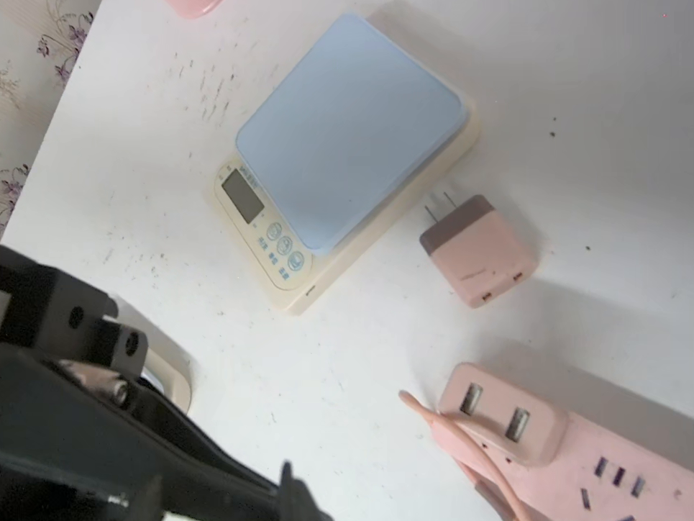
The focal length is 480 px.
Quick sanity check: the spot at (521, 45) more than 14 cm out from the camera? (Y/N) Y.
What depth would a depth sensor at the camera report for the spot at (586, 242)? 29.8 cm.
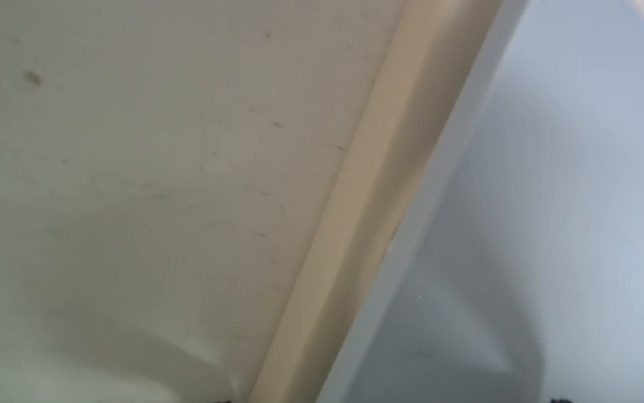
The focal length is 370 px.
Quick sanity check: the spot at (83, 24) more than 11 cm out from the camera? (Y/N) N.
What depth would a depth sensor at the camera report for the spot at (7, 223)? 8.1 cm.
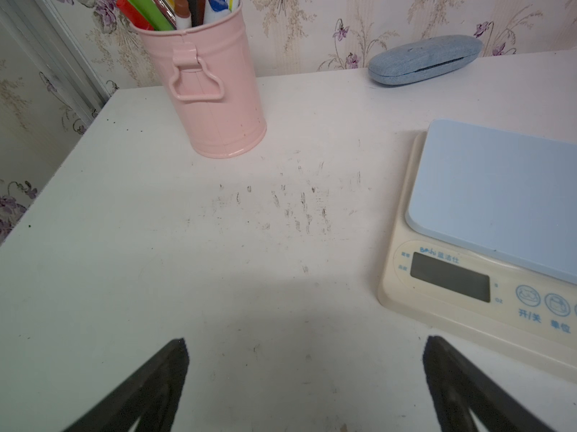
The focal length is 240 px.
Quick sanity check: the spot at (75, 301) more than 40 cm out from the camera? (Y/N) N.
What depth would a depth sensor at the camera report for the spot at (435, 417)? 12.9 cm.
